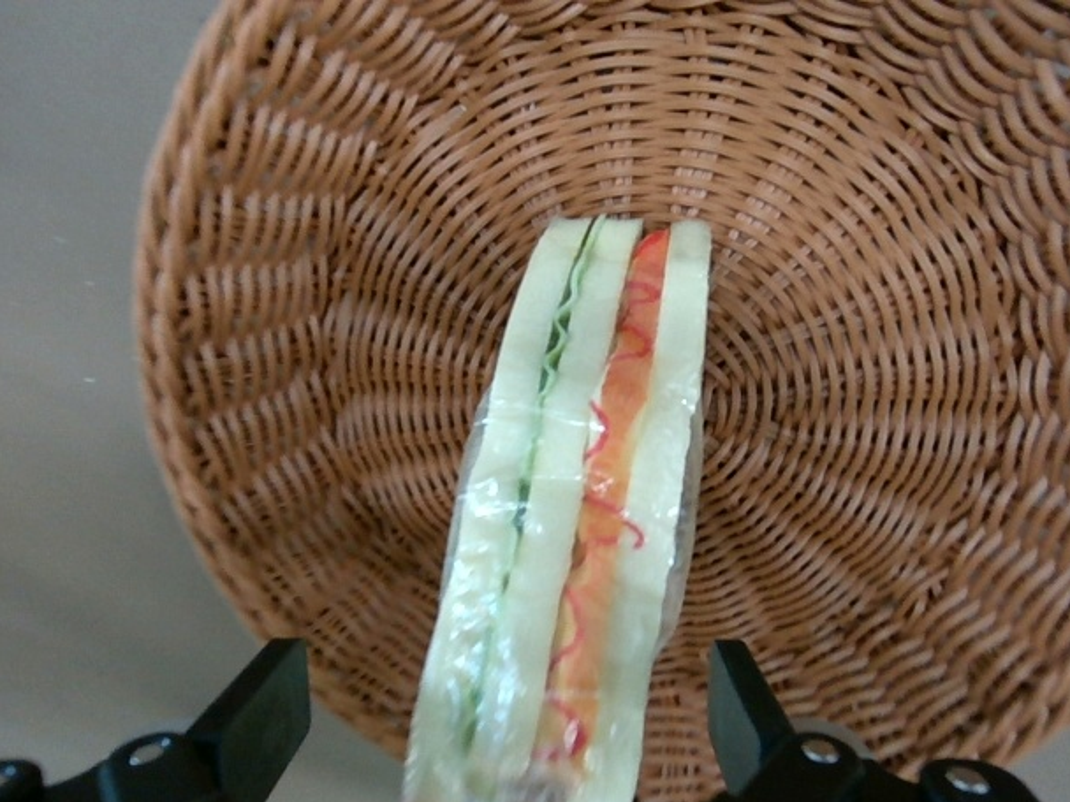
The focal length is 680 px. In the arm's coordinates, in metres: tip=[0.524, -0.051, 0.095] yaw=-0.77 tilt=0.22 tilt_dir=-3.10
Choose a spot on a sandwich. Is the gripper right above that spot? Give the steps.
Sandwich: pixel (571, 530)
Where the gripper would land: (513, 649)
Gap right in the picture ≈ 0.014 m
Gap up in the picture ≈ 0.033 m
Picture right, in the arm's axes = (cos(yaw), sin(yaw)) = (cos(-0.77), sin(-0.77)) = (0.718, -0.696)
Picture up, in the arm's axes = (-sin(yaw), cos(yaw)) = (0.696, 0.718)
Move = gap right × picture right + gap up × picture up = 0.014 × (0.718, -0.696) + 0.033 × (0.696, 0.718) = (0.033, 0.014) m
Target = tip + move = (0.524, -0.051) + (0.033, 0.014) = (0.557, -0.037) m
Length of the move = √(0.033² + 0.014²) = 0.036 m
Lined up (within 0.02 m)? 0.036 ≥ 0.02, so no
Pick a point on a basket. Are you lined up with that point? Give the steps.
Basket: pixel (875, 440)
Where the gripper would land: (513, 649)
Gap right in the picture ≈ 0.099 m
Gap up in the picture ≈ 0.030 m
Picture right, in the arm's axes = (cos(yaw), sin(yaw)) = (cos(-0.77), sin(-0.77)) = (0.718, -0.696)
Picture up, in the arm's axes = (-sin(yaw), cos(yaw)) = (0.696, 0.718)
Move = gap right × picture right + gap up × picture up = 0.099 × (0.718, -0.696) + 0.030 × (0.696, 0.718) = (0.092, -0.047) m
Target = tip + move = (0.524, -0.051) + (0.092, -0.047) = (0.616, -0.098) m
Length of the move = √(0.092² + (-0.047)²) = 0.103 m
Lined up (within 0.02 m)? 0.103 ≥ 0.02, so no
